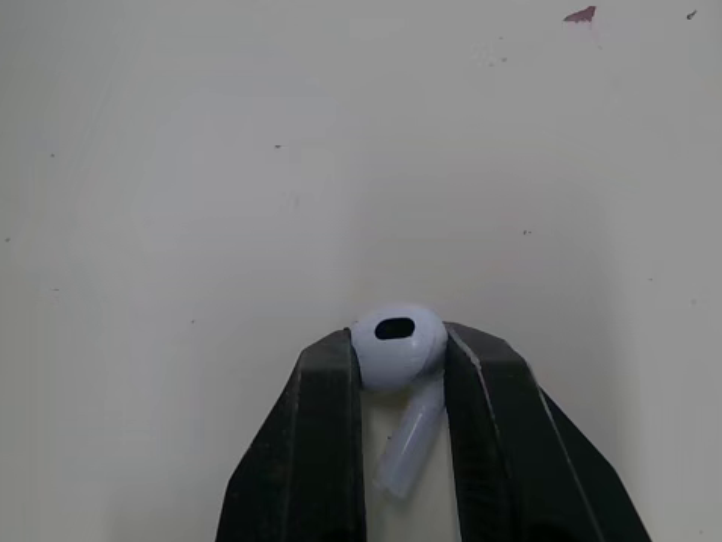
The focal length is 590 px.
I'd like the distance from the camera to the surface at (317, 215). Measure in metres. 0.110 m
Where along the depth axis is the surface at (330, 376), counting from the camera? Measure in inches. 3.0 in
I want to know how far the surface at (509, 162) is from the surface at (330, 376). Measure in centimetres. 5.8 cm
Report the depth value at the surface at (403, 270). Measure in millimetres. 108 mm
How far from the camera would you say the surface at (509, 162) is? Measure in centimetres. 11.1 cm
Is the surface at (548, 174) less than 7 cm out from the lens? no
